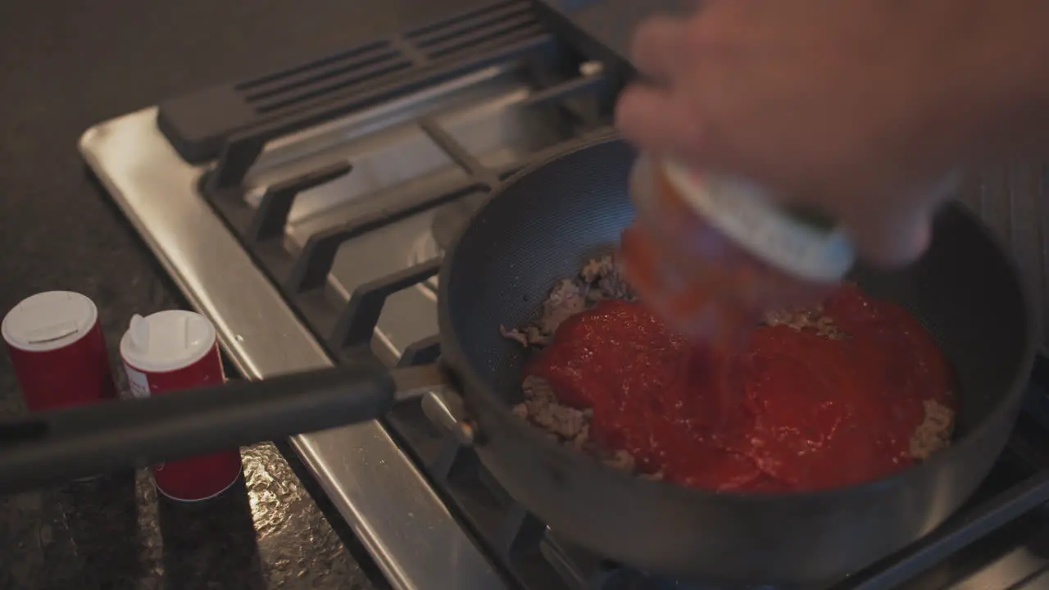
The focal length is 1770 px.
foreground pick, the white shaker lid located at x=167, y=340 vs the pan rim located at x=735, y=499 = The pan rim.
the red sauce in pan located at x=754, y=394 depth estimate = 88.7 centimetres.
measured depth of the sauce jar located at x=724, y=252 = 74.1 centimetres.
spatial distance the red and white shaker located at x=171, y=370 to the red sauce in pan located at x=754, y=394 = 29.2 centimetres.
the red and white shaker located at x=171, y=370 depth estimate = 88.2 centimetres.
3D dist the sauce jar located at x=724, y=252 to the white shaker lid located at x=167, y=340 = 30.8 centimetres.
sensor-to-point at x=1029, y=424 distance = 92.6 centimetres.
